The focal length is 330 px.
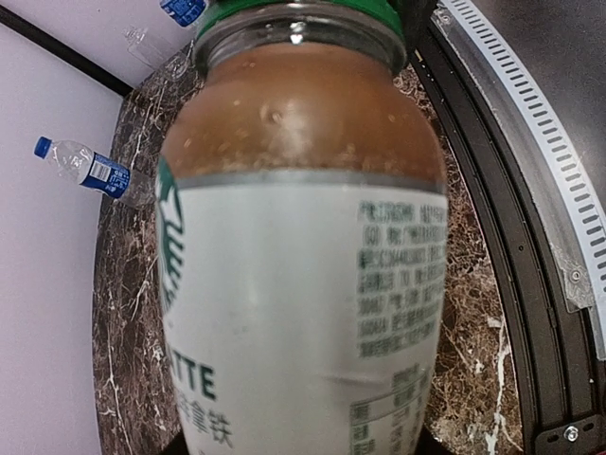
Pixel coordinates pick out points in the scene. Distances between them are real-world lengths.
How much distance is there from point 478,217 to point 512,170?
60mm

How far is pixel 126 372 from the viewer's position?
472mm

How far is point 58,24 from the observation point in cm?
59.3

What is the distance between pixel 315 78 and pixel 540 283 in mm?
281

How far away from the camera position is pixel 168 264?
58mm

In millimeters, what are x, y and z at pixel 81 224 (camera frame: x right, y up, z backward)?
(-501, 11, -651)

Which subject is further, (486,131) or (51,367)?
(51,367)

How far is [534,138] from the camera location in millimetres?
255

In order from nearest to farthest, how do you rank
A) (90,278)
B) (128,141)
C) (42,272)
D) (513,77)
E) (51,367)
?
(513,77), (51,367), (42,272), (90,278), (128,141)

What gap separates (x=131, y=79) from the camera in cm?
84.0

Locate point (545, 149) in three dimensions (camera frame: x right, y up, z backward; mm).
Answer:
(247, 78, -247)

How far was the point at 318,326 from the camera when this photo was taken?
5.0 cm

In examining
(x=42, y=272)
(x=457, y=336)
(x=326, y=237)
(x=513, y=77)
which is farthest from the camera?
(x=42, y=272)

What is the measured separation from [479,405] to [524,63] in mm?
361

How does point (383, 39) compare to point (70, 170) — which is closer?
point (383, 39)

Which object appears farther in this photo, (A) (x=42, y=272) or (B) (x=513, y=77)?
(A) (x=42, y=272)

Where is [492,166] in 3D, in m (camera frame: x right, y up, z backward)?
(0.194, 0.061, -0.274)

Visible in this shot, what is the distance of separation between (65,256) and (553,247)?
82.3 cm

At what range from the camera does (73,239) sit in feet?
2.038

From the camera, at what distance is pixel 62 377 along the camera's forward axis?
494mm

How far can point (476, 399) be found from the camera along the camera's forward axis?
0.227 meters

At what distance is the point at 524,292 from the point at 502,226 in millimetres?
64

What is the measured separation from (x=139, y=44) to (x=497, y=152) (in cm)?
65.2
